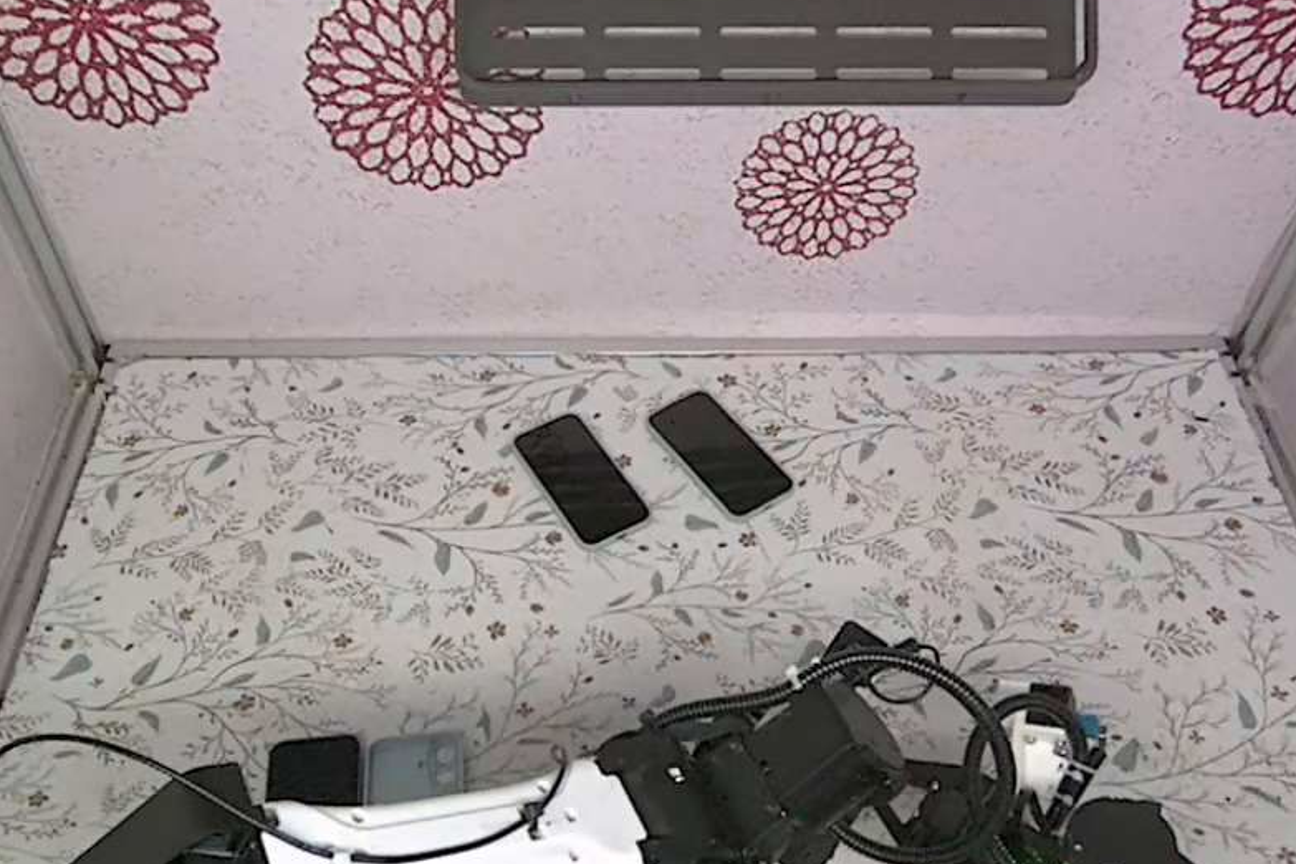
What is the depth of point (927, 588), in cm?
106.4
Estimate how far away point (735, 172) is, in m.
1.136
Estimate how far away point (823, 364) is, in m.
1.231
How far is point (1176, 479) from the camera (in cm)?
114.1
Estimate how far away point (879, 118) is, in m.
1.094
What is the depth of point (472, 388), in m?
1.210
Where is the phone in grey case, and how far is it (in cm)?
(593, 494), 111.9 cm
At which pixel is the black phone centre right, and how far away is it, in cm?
(719, 449), 114.6 cm
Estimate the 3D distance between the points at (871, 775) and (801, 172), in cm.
67.0
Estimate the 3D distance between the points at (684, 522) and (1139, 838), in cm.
51.8
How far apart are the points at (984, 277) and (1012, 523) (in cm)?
27.0
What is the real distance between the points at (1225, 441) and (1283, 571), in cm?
14.5
